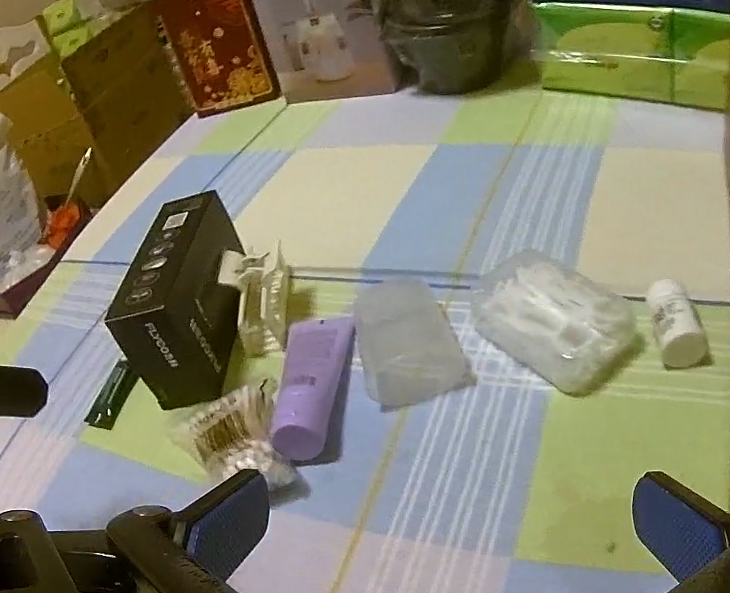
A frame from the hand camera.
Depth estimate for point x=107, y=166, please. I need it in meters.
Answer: It's roughly 1.200 m from the lens.
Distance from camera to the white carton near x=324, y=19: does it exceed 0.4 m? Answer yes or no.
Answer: Yes
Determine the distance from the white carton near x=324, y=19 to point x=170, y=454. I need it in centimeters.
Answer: My estimate is 44.8 cm.
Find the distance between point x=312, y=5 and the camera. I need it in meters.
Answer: 0.568 m, roughly.
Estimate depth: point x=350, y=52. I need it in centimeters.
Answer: Maybe 59.6 cm.
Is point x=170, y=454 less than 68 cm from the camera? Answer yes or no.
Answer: Yes
